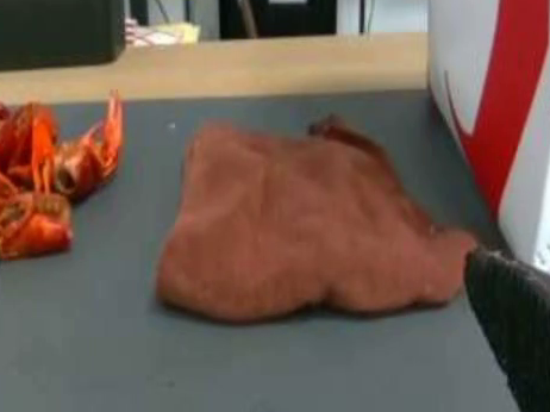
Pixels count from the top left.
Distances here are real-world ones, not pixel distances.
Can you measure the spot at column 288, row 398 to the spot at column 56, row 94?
50.0 cm
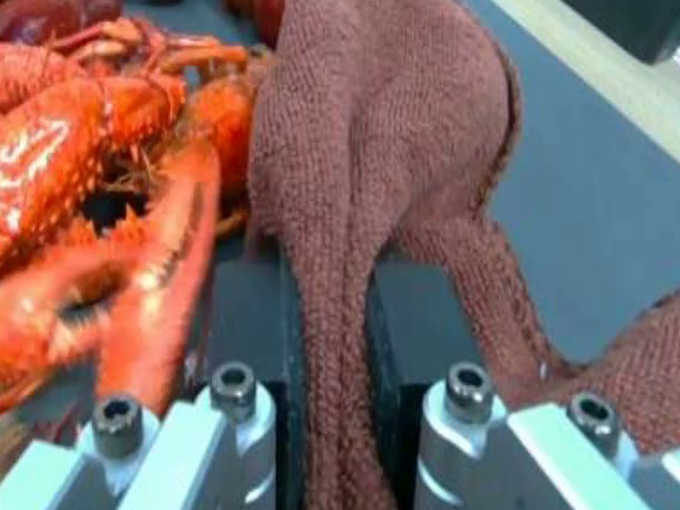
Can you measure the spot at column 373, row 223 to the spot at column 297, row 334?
2.8 cm
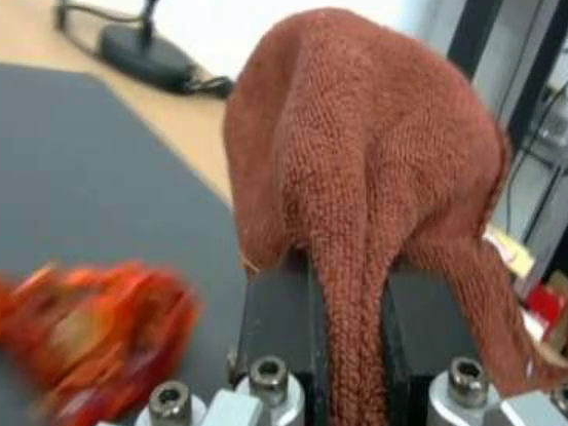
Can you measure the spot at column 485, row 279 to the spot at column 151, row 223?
36.6 cm
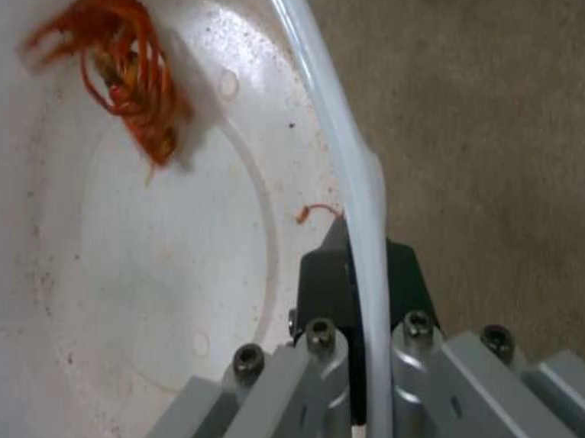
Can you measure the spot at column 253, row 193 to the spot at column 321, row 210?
3.6 cm
